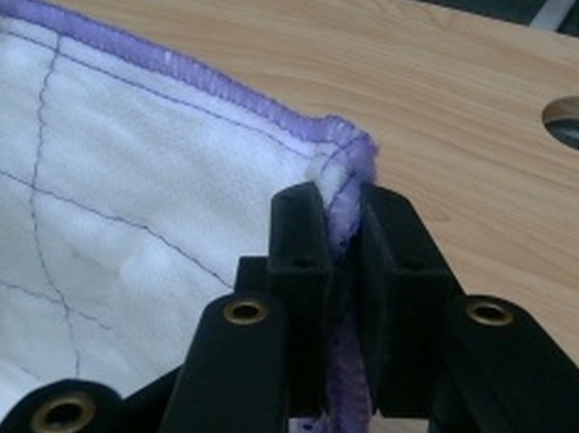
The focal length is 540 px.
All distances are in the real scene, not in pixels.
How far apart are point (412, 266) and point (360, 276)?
17mm

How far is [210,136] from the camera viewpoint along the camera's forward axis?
0.348 feet

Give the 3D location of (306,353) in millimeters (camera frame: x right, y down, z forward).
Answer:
(2, 19, 76)

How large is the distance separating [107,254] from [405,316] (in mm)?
88

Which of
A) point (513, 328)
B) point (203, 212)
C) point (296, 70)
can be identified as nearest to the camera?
point (513, 328)

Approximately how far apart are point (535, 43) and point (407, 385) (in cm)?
33.6

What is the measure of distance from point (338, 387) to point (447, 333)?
0.025 m

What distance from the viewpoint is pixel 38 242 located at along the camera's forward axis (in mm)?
152

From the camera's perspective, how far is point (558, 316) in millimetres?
219

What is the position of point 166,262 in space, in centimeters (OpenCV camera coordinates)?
(-2.8, 1.0, 12.2)

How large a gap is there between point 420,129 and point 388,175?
42mm

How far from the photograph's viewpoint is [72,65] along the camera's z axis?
11.5 cm

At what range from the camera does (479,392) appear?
6.2cm

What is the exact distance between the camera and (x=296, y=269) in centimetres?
7.4

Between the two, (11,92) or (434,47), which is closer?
(11,92)

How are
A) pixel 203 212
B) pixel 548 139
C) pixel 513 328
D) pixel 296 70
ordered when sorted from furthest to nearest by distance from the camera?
pixel 296 70
pixel 548 139
pixel 203 212
pixel 513 328

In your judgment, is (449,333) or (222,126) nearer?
(449,333)

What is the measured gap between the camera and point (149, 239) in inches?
4.87

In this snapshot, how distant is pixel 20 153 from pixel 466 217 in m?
0.197

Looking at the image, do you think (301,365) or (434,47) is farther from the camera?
(434,47)

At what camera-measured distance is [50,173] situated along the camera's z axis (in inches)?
5.19

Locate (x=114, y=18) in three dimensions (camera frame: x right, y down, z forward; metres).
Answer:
(-0.134, -0.152, 0.404)

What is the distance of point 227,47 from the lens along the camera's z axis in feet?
1.205
